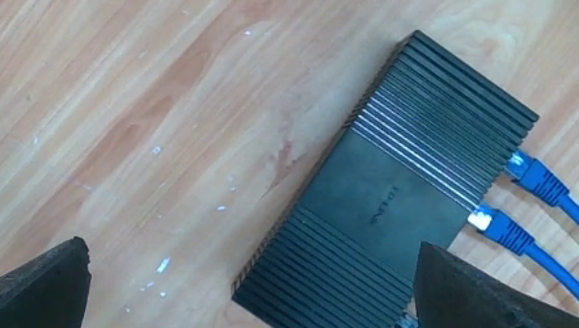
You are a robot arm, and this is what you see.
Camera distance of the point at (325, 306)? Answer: 240 millimetres
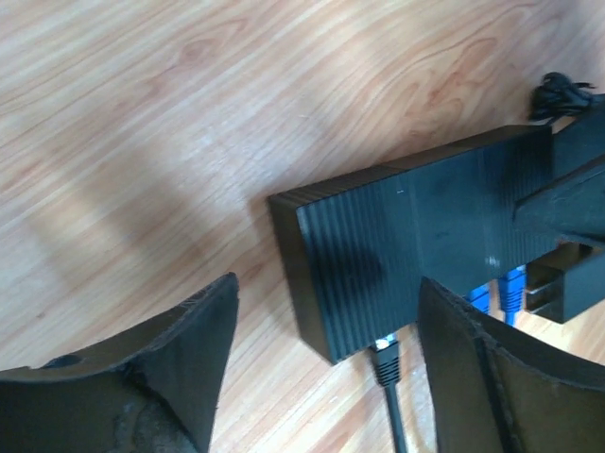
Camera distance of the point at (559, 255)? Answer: 227 millimetres
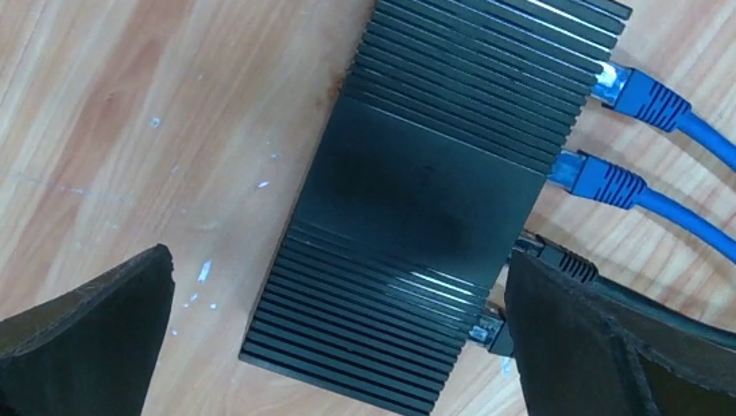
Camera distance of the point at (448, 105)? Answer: 162 millimetres
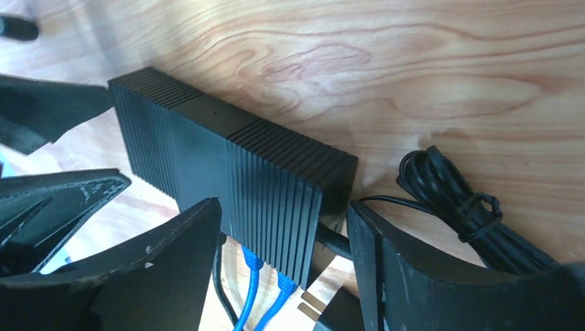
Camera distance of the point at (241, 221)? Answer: 160 millimetres
